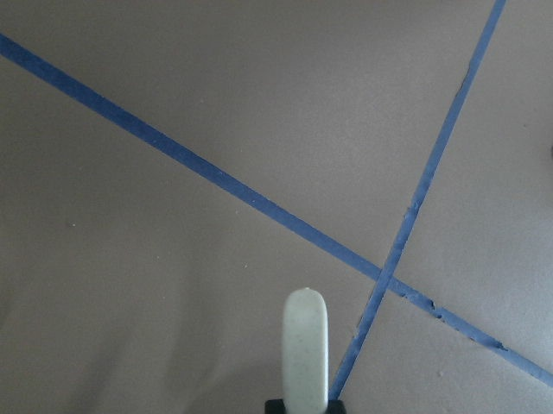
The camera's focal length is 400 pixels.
Prompt: How far does the spot at <223, 214> lie from the point of view of this shot?
Response: 253 mm

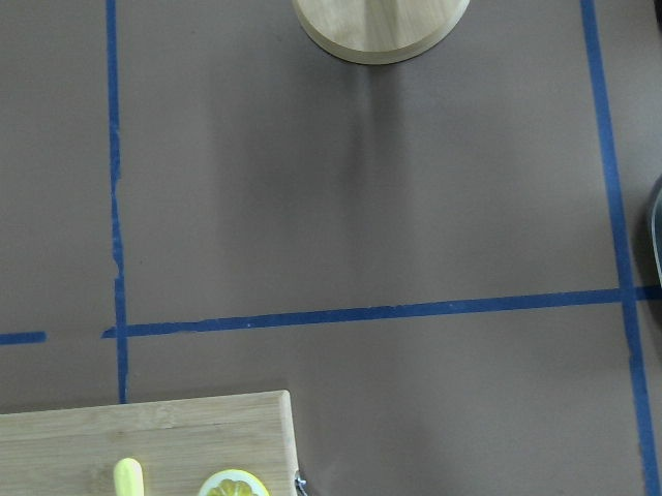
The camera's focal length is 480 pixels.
Prompt: How far does the spot at <27, 91> lie from the point of view of this shot?
Response: 441 mm

